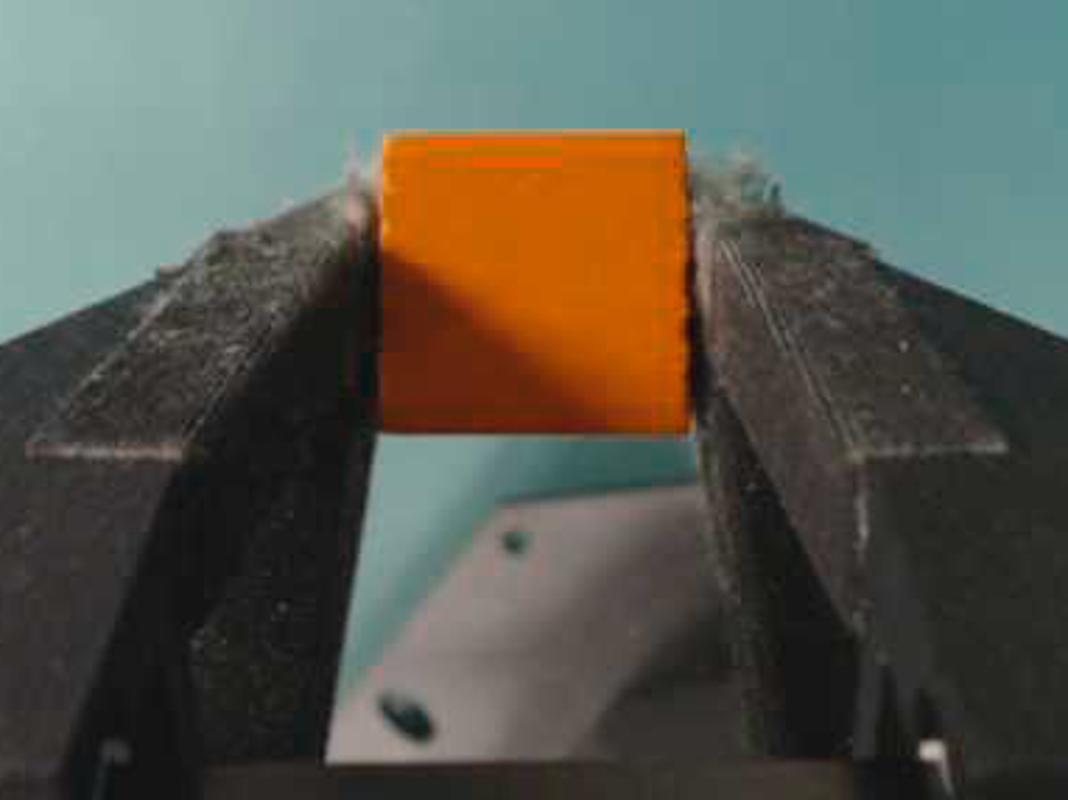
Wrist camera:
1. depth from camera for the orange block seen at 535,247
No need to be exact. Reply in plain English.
14 centimeters from the camera.
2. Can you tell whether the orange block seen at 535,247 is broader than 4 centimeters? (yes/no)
No.
